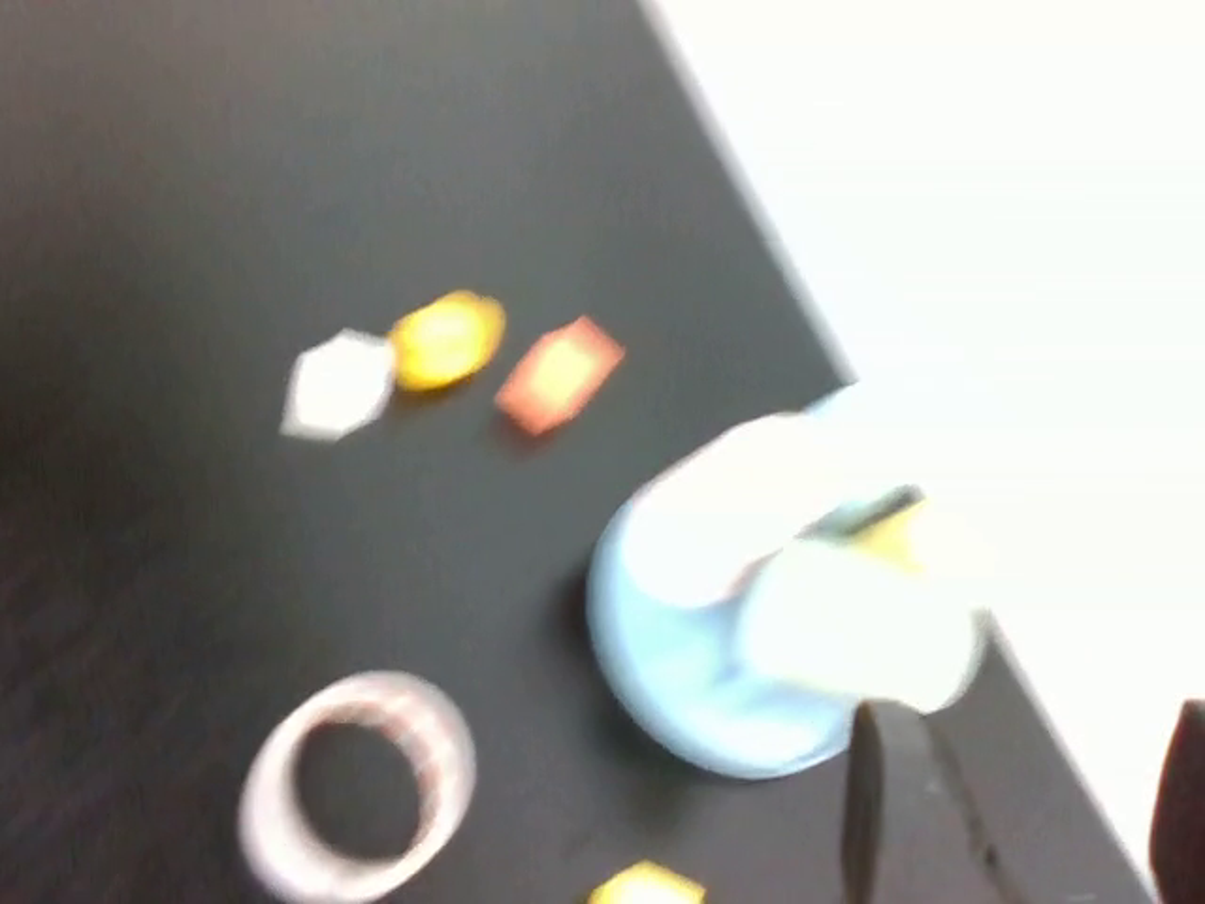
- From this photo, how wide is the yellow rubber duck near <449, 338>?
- 48mm.
